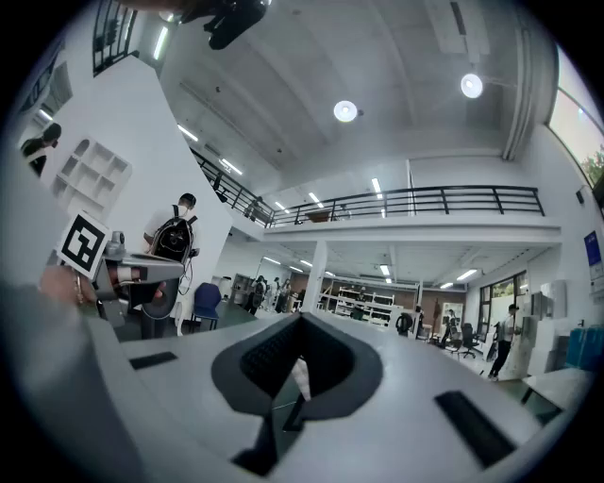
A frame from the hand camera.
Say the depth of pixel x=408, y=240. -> Around 7.5 ft.
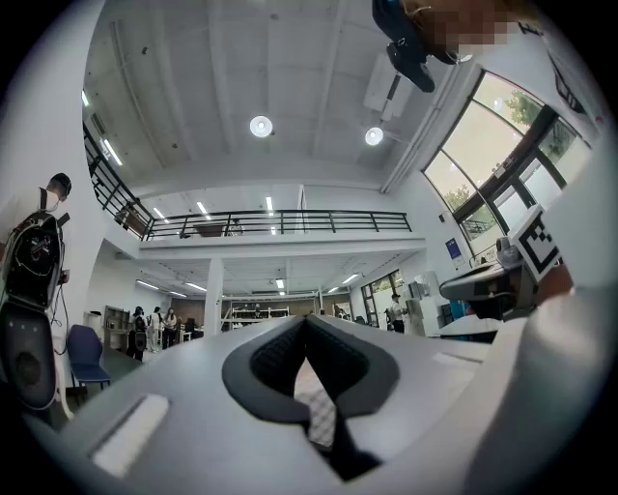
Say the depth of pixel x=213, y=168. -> Around 13.8 ft.
